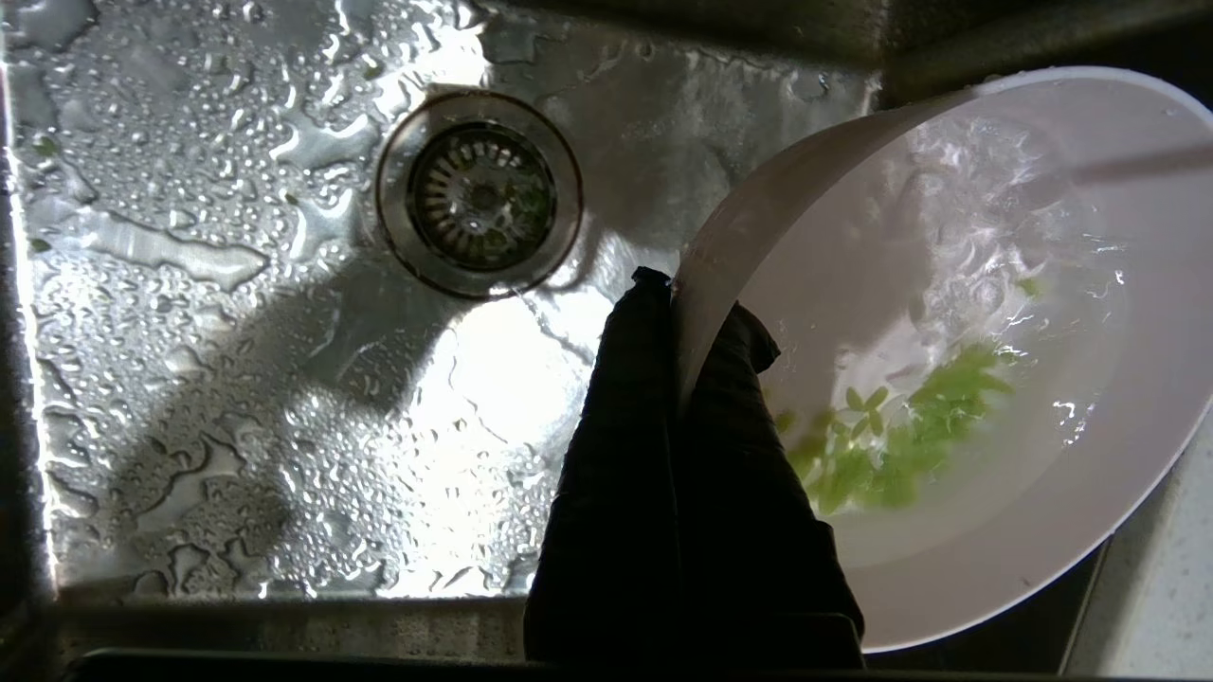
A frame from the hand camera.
Width across the drain at (478, 200), please.
=> Around 115 mm.
In this picture, how far from the camera is the drain at (478, 200)?
=> Around 358 mm.
